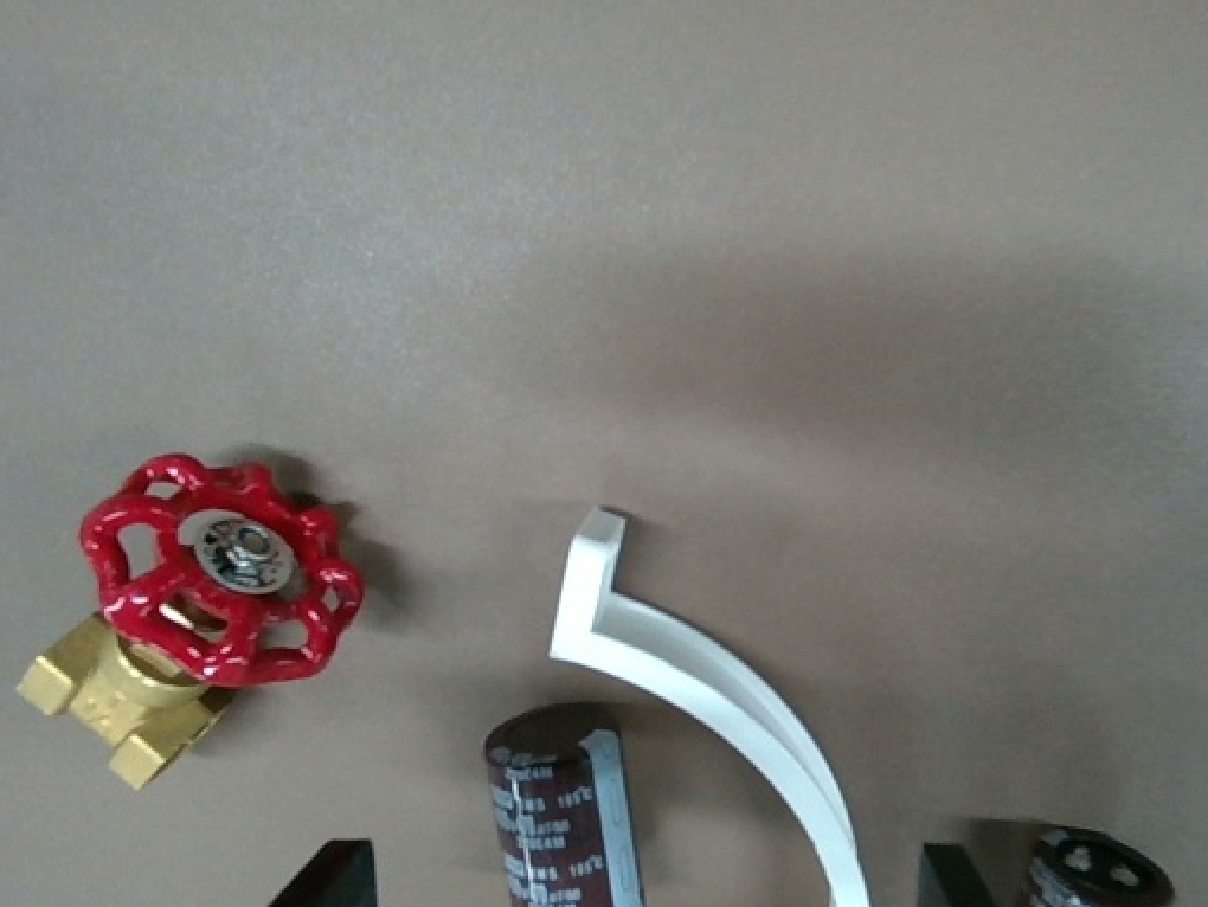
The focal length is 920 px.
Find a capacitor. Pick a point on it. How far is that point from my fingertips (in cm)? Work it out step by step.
Where the fingertips would meet: pixel (646, 892), depth: about 16.4 cm
Capacitor: pixel (557, 758), depth: about 18.7 cm
Ahead = object depth - fingertip depth = 18.7 - 16.4 = 2.3 cm
Right of the fingertips: about -1.9 cm
Down from the fingertips: about -1.9 cm
Distance = sqrt(ahead^2 + right^2 + down^2) = sqrt(2.3^2 + (-1.9)^2 + (-1.9)^2) = 3.5 cm
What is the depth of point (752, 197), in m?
0.183
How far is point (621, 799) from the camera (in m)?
0.198
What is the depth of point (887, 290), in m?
0.186
